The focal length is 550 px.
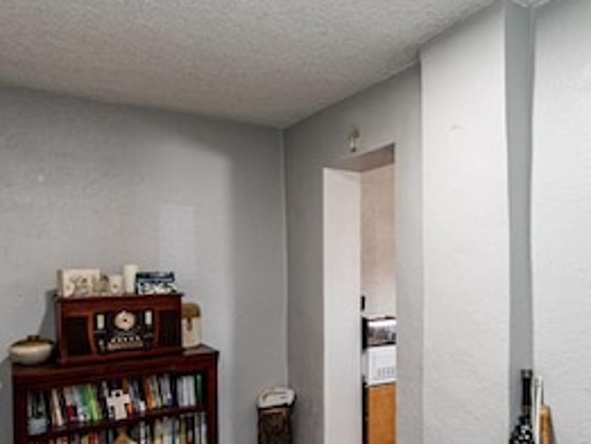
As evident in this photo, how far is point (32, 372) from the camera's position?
289cm

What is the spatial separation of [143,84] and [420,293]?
1.71 metres

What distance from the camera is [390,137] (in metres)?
2.79

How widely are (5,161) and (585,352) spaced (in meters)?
2.95

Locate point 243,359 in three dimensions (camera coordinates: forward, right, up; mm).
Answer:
(3679, -294, -899)

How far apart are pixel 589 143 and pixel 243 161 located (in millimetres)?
2493

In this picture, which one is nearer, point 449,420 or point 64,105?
point 449,420

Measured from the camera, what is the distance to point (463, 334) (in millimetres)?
1988

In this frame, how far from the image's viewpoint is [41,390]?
2984 mm

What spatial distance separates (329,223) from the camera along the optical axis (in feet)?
11.1

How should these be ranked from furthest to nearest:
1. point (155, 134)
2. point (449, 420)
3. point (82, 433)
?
point (155, 134) → point (82, 433) → point (449, 420)

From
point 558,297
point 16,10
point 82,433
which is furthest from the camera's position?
point 82,433

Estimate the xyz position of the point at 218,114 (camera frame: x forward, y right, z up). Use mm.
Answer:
(3699, -374, 587)

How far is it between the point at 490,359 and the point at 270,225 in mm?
2224

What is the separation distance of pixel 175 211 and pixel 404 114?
1.57 m

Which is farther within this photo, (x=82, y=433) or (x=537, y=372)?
(x=82, y=433)

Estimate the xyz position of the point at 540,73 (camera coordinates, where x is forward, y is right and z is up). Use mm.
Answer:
(1883, 854, 513)

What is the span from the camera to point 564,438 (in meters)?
1.60

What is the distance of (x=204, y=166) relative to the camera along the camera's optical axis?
3733 millimetres

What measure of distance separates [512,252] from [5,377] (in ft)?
8.76

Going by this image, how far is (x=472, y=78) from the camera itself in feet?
6.73

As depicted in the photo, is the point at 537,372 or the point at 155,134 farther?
the point at 155,134

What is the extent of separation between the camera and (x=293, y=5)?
219 centimetres
